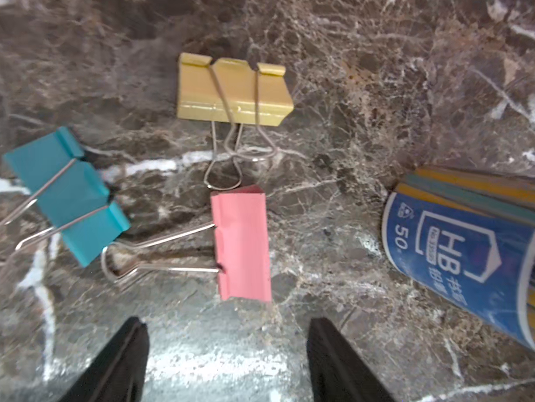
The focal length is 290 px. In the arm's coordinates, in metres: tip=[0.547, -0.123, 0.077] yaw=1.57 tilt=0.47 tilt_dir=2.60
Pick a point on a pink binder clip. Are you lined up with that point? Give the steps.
Pink binder clip: at (238, 206)
Spot straight below the gripper: (201, 268)
Gap right in the image ≈ 0.016 m
Gap up in the image ≈ 0.030 m
Image right, in the arm's axes = (cos(yaw), sin(yaw)) = (cos(1.57), sin(1.57)) = (0.001, 1.000)
Image up, in the arm's axes = (-sin(yaw), cos(yaw)) = (-1.000, 0.001)
Move = gap right · image right + gap up · image up = 0.016 · (0.001, 1.000) + 0.030 · (-1.000, 0.001) = (-0.030, 0.016) m
New position = tip + move = (0.547, -0.123) + (-0.030, 0.016) = (0.517, -0.107) m
Length of the move = √((-0.030)² + 0.016²) = 0.034 m
Lined up (within 0.02 m)? 0.034 ≥ 0.02, so no
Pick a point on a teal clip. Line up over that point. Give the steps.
Teal clip: at (70, 194)
Spot straight below the gripper: (201, 268)
Gap right in the image ≈ -0.056 m
Gap up in the image ≈ 0.038 m
Image right, in the arm's axes = (cos(yaw), sin(yaw)) = (cos(1.57), sin(1.57)) = (0.001, 1.000)
Image up, in the arm's axes = (-sin(yaw), cos(yaw)) = (-1.000, 0.001)
Move = gap right · image right + gap up · image up = -0.056 · (0.001, 1.000) + 0.038 · (-1.000, 0.001) = (-0.038, -0.056) m
New position = tip + move = (0.547, -0.123) + (-0.038, -0.056) = (0.509, -0.179) m
Length of the move = √((-0.038)² + (-0.056)²) = 0.068 m
Lined up before moving (within 0.02 m)? 0.068 ≥ 0.02, so no
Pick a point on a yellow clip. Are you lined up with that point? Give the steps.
Yellow clip: at (198, 103)
Spot straight below the gripper: (201, 268)
Gap right in the image ≈ -0.003 m
Gap up in the image ≈ 0.073 m
Image right, in the arm's axes = (cos(yaw), sin(yaw)) = (cos(1.57), sin(1.57)) = (0.001, 1.000)
Image up, in the arm's axes = (-sin(yaw), cos(yaw)) = (-1.000, 0.001)
Move = gap right · image right + gap up · image up = -0.003 · (0.001, 1.000) + 0.073 · (-1.000, 0.001) = (-0.073, -0.003) m
New position = tip + move = (0.547, -0.123) + (-0.073, -0.003) = (0.474, -0.126) m
Length of the move = √((-0.073)² + (-0.003)²) = 0.073 m
Lined up (within 0.02 m)? 0.073 ≥ 0.02, so no
